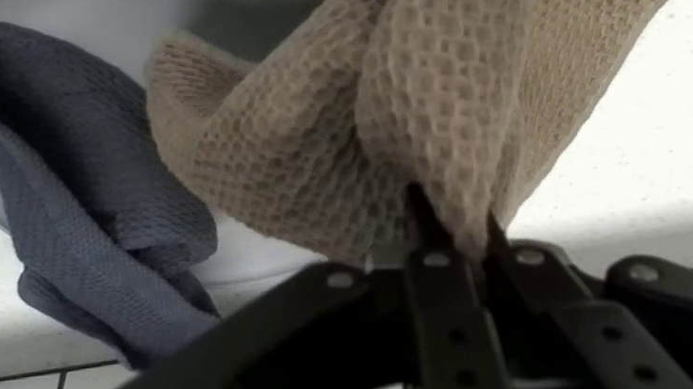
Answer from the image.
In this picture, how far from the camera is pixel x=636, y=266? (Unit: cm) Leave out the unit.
12.3
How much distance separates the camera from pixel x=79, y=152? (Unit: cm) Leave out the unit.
33.5
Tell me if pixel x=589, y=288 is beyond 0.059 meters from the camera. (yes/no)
yes
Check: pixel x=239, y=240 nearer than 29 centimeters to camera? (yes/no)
no
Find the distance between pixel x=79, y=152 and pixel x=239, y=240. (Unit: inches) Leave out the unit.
5.5
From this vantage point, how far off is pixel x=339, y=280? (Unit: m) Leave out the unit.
0.120
